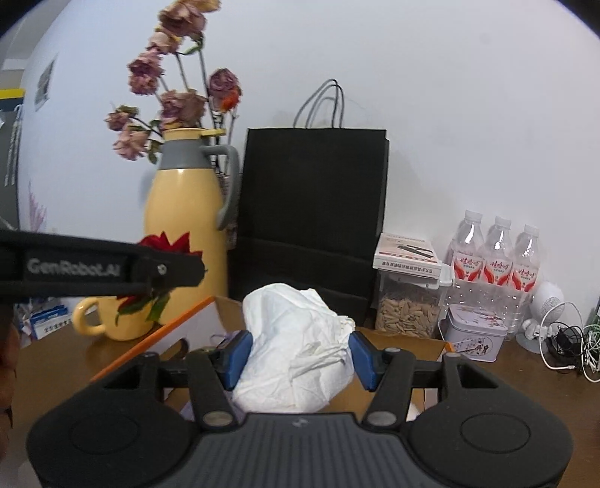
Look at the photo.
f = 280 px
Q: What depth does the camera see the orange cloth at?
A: not in the image
Q: If you stretched a string from the open cardboard box near (394, 338) straight to the spot at (396, 112), how long would it be?
A: ~40.4 cm
